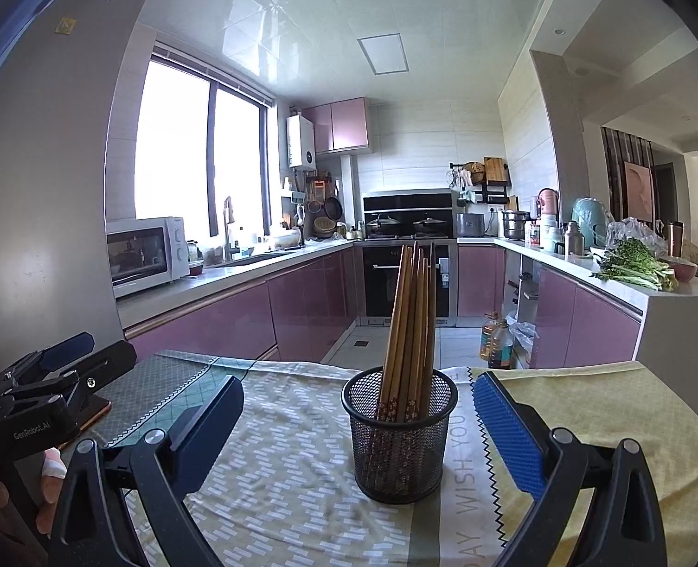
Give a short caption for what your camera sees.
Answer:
Chopsticks in a mesh holder in a kitchen
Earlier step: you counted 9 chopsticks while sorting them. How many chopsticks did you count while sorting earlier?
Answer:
I counted 9 chopsticks while sorting them.
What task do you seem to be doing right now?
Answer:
I seem to be reaching for the black mesh holder of chopsticks on the table.
Could you estimate how far the microwave at column 147, row 251 is from the camera? Roughly is fine. Reply in plain English.
Answer:
0.8m.
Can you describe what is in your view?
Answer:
A black mesh cup of wooden chopsticks stands on a cloth-covered table between gripper jaws, with a kitchen of pinkish-purple cabinets, a microwave and a window behind it.
